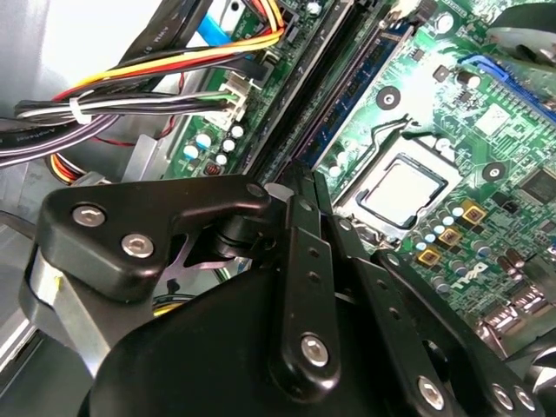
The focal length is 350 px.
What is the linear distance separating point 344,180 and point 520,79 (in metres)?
0.09

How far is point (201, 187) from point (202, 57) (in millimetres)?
48

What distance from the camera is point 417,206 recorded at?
0.20 metres

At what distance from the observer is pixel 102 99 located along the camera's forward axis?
0.12 meters

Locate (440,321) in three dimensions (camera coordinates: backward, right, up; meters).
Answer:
(-0.102, 0.049, -0.035)

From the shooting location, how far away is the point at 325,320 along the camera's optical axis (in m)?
0.07

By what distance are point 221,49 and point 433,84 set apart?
0.11 metres

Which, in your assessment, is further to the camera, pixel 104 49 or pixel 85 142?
pixel 85 142

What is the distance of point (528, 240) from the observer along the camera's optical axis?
210mm

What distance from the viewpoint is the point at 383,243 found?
0.21 m

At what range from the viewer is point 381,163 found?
0.18 meters

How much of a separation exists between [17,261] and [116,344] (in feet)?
0.36

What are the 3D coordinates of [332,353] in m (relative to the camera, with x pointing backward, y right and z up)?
(-0.067, 0.011, -0.029)

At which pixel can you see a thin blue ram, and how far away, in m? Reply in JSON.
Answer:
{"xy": [367, 82], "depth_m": 0.163}

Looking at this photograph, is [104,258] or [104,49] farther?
[104,49]

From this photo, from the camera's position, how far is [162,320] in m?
0.07

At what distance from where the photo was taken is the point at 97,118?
132mm
